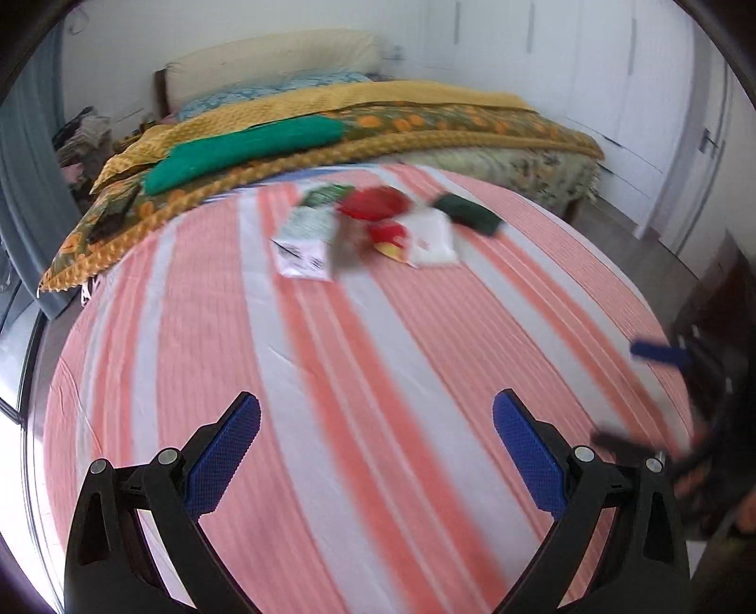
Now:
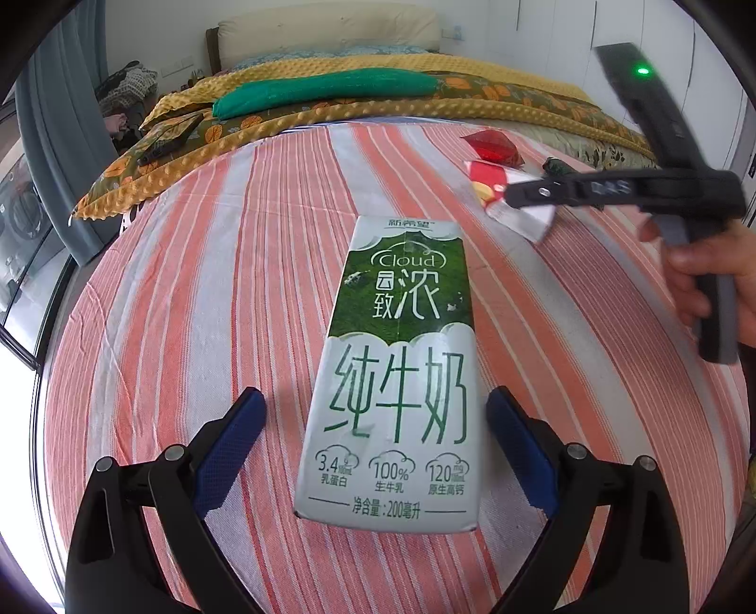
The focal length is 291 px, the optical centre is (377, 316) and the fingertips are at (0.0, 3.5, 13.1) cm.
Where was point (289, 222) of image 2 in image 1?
[195, 307]
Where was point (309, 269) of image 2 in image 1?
[206, 350]
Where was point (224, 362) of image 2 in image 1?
[156, 425]
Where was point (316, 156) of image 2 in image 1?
[223, 232]
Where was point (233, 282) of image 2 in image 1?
[158, 363]
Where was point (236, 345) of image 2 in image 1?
[162, 413]
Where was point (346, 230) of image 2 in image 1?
[239, 315]
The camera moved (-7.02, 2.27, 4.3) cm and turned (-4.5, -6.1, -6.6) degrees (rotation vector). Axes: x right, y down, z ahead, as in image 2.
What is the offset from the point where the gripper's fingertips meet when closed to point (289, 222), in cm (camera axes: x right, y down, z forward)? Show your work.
Same point in image 1: (195, 307)
Lens distortion: too large to triangulate
Depth by eye: about 18.7 cm
Right of the camera: about -6.1 cm
Down from the camera: about -6.5 cm
Offset = (right, down, depth) - fingertips = (-6.1, -6.5, 18.7) - (0.0, 3.5, 13.1) = (-6.1, -10.0, 5.6) cm
Between the fingers? no
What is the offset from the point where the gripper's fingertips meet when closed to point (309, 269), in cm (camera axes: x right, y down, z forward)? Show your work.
Same point in image 1: (206, 350)
Lens distortion: too large to triangulate
Depth by eye: about 16.0 cm
Right of the camera: about -3.9 cm
Down from the camera: about -2.7 cm
Offset = (right, down, depth) - fingertips = (-3.9, -2.7, 16.0) - (0.0, 3.5, 13.1) = (-3.9, -6.2, 2.9) cm
Between the fingers? no
